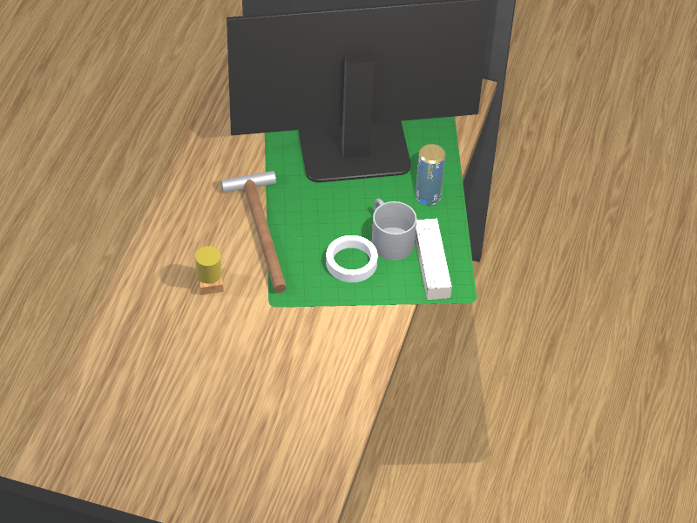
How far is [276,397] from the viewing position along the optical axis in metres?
3.215

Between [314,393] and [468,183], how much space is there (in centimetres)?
101.3

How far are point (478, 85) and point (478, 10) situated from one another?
209 millimetres

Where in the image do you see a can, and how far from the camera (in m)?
[429,174], 3.450 m

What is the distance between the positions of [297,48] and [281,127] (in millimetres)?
221

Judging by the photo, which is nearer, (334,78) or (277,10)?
(334,78)

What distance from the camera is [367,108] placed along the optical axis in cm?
348.7

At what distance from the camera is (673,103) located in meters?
4.645

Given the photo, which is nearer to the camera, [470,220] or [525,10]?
[470,220]

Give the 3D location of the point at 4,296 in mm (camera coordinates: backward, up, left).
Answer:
(-4165, -85, 830)

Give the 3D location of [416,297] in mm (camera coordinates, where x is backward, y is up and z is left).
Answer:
(-3373, -71, -134)

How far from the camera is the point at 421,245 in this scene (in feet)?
11.190

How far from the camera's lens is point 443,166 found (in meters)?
3.451

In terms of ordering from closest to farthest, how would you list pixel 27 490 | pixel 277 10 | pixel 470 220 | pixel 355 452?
pixel 27 490, pixel 355 452, pixel 277 10, pixel 470 220

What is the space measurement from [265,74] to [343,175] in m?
0.289

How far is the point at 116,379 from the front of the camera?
3.230 m

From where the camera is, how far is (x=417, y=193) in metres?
3.513

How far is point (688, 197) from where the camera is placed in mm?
4430

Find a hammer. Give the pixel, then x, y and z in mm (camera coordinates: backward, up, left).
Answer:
[260, 220], at (-3456, 83, 177)
